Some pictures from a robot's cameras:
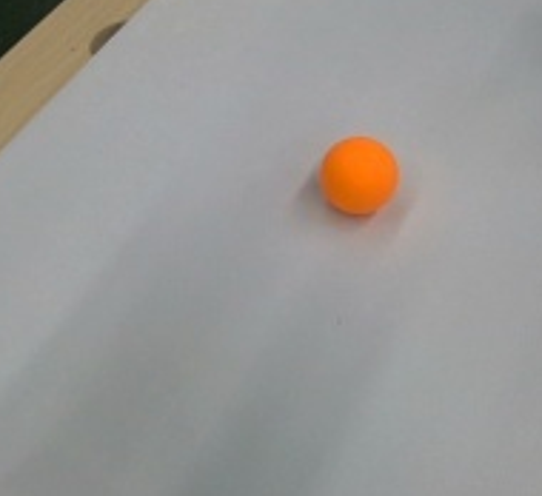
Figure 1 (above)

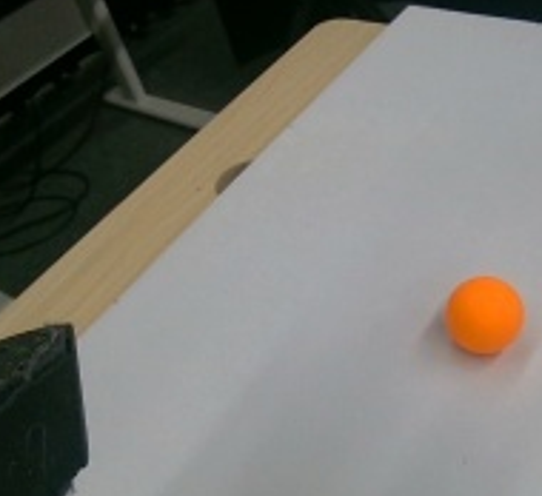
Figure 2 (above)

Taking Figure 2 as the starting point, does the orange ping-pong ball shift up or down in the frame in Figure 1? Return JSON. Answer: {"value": "up"}
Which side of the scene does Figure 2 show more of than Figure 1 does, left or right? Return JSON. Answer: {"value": "left"}
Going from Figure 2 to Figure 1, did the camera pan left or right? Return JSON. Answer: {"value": "right"}
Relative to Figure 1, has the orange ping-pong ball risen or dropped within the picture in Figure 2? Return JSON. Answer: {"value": "dropped"}
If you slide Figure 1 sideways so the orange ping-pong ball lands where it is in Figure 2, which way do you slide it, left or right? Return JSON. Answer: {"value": "right"}
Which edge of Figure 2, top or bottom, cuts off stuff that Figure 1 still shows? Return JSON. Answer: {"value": "bottom"}
